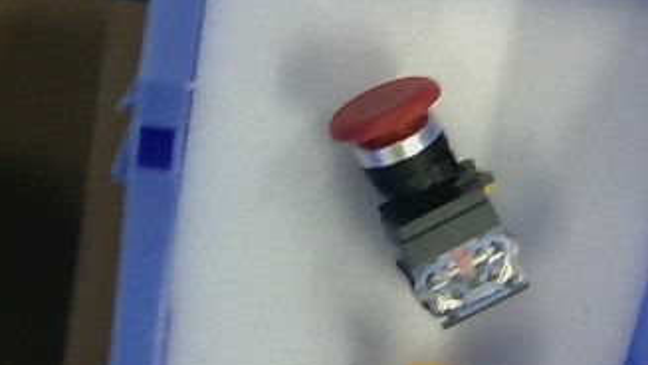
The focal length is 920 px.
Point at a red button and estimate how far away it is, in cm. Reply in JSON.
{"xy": [389, 110], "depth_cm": 29.0}
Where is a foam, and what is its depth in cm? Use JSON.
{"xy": [298, 318], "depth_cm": 33.2}
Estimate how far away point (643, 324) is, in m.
0.335
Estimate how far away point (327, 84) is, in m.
0.318
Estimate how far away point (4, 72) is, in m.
0.338
